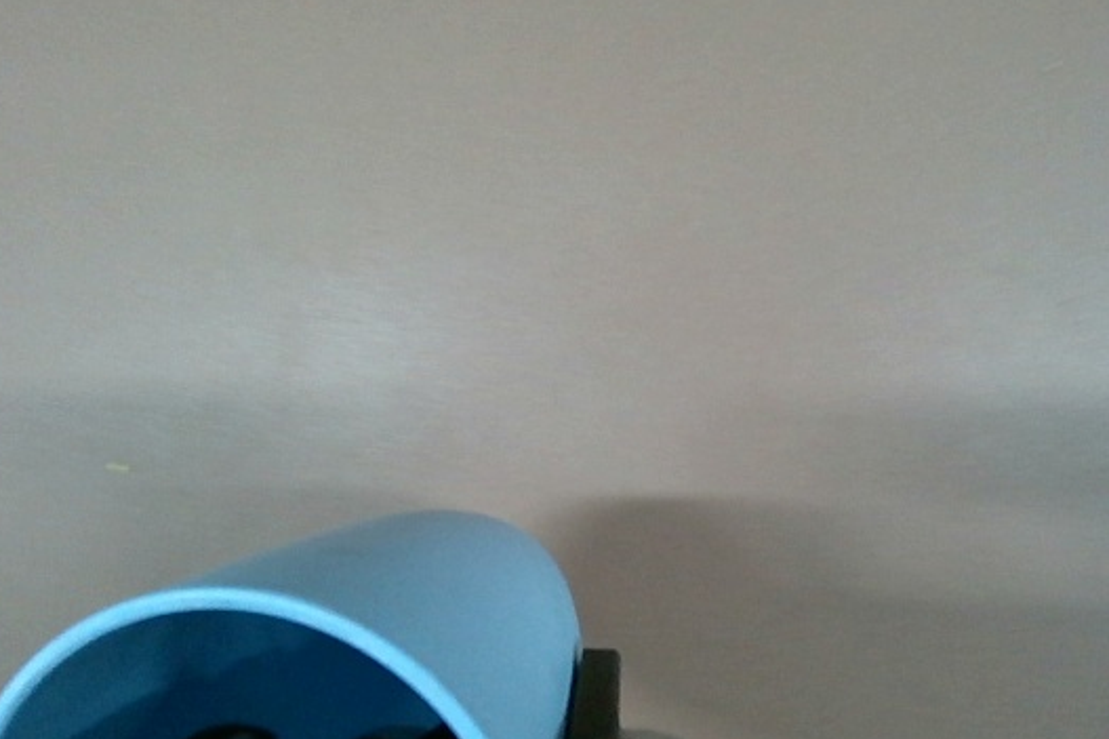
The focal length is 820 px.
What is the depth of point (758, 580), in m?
0.255
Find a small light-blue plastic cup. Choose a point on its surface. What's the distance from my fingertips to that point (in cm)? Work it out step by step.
Where the fingertips would meet: pixel (563, 730), depth ≈ 16.4 cm
Small light-blue plastic cup: pixel (409, 622), depth ≈ 11.5 cm
Forward = object depth − fingertip depth = 11.5 − 16.4 = -4.9 cm
Right of the fingertips ≈ -1.9 cm
Down from the fingertips ≈ -3.4 cm
Distance = √(forward² + right² + down²) = √((-4.9)² + (-1.9)² + (-3.4)²) = 6.3 cm
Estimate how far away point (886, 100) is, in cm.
24.7
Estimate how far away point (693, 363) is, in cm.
25.5
